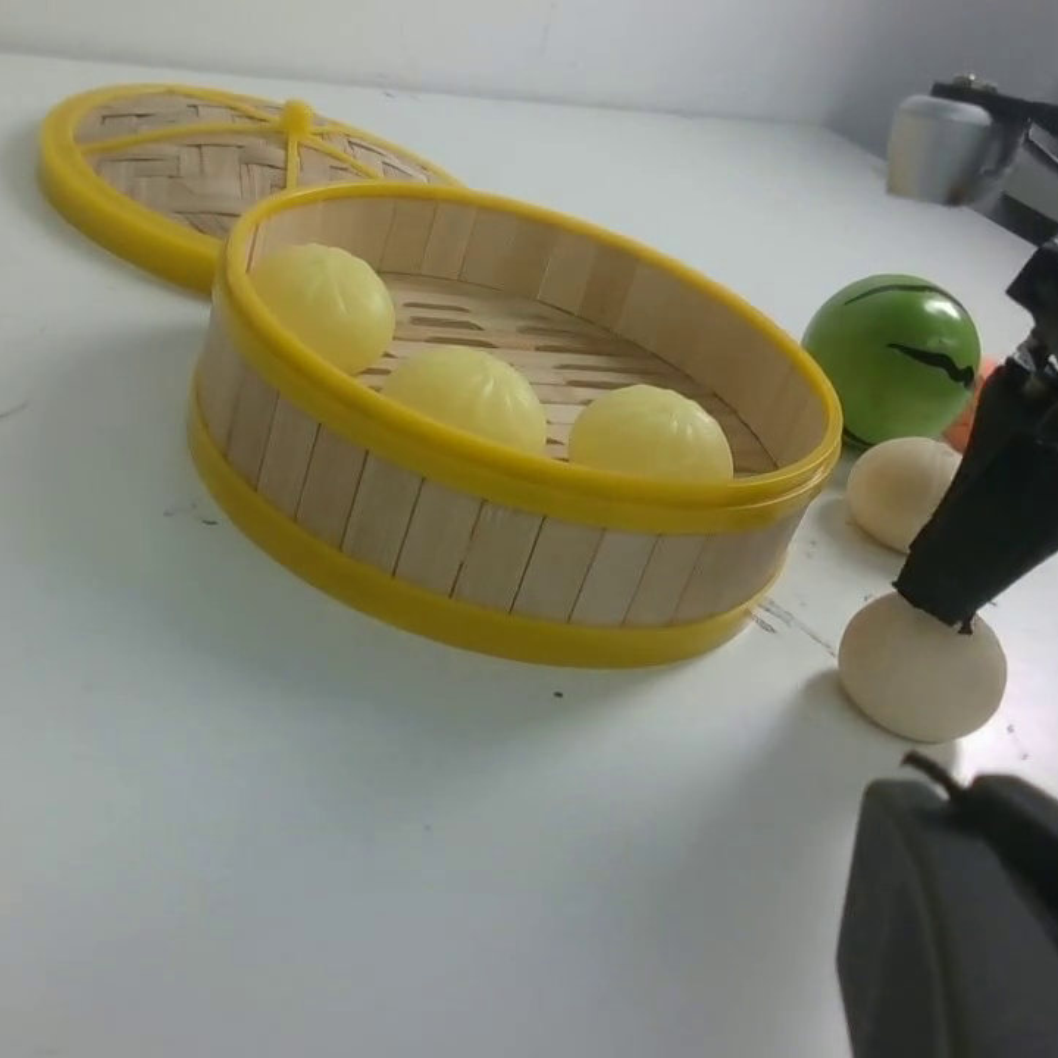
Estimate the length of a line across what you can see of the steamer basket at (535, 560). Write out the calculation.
Physical span ≈ 19.9 cm
Edges: (209, 331), (797, 527)
Span in the image = √((797 - 209)² + (527 - 331)²) = 620 px
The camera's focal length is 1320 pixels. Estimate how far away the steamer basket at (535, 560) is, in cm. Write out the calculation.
Depth = focal length · physical span / span in the image = 1320 · 19.9 / 620 = 42.4 cm
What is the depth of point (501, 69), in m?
0.91
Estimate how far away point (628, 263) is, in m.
0.55
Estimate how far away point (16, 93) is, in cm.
67.2
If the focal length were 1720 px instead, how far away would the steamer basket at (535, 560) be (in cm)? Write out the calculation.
Depth = focal length · physical span / span in the image = 1720 · 19.9 / 620 = 55.2 cm
